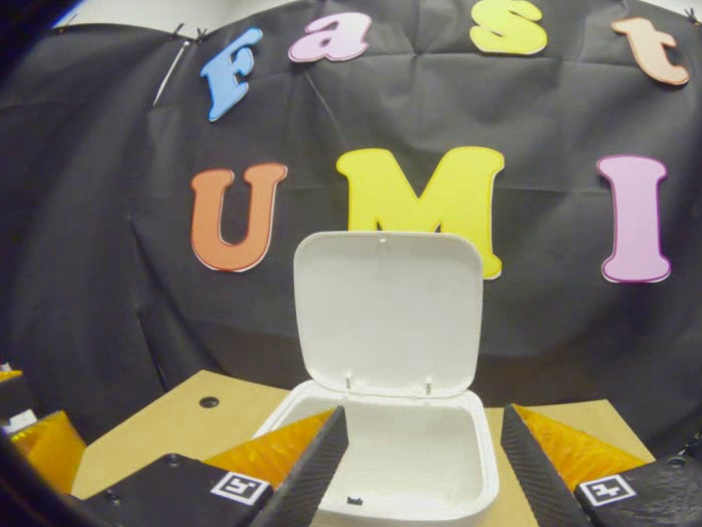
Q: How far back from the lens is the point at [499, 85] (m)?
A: Approximately 0.540 m.
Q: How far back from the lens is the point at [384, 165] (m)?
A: The point at [384, 165] sits about 0.642 m away.
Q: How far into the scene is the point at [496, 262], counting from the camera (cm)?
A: It's 57.7 cm away.
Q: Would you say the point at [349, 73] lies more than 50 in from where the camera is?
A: No
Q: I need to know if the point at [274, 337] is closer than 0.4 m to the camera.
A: No
